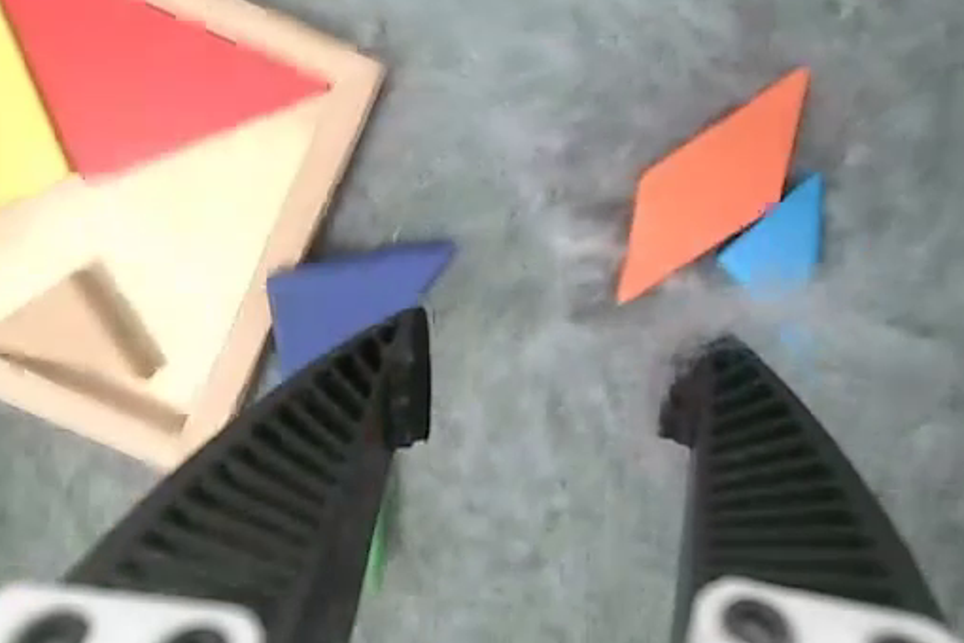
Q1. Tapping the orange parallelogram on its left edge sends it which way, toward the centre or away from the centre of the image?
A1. away from the centre

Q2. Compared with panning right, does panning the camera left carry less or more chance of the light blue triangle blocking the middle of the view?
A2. less

